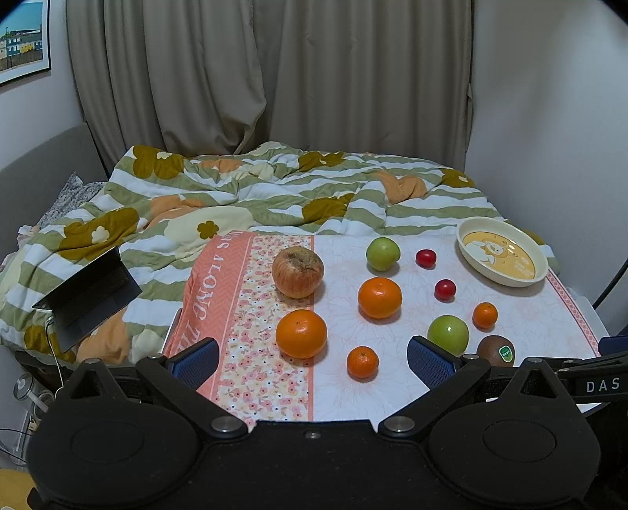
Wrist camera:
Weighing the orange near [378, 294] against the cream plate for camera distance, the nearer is the orange.
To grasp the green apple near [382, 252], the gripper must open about 5cm.
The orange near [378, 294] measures 6cm across.
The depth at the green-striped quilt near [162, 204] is 93cm.
